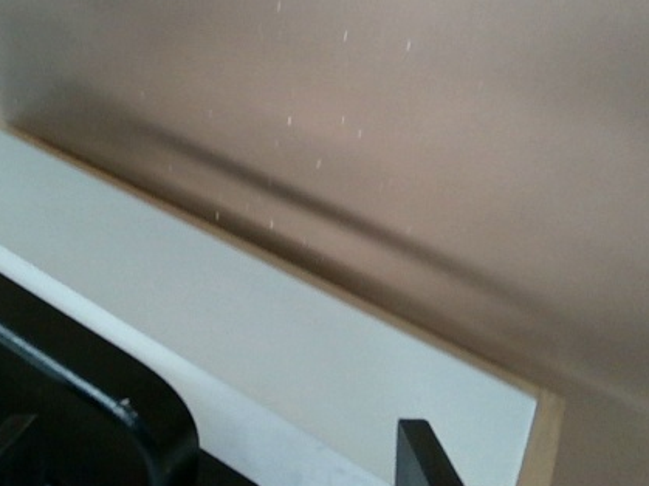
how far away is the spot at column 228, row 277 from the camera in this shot Approximately 271 mm.
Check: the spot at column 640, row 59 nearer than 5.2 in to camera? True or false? False.
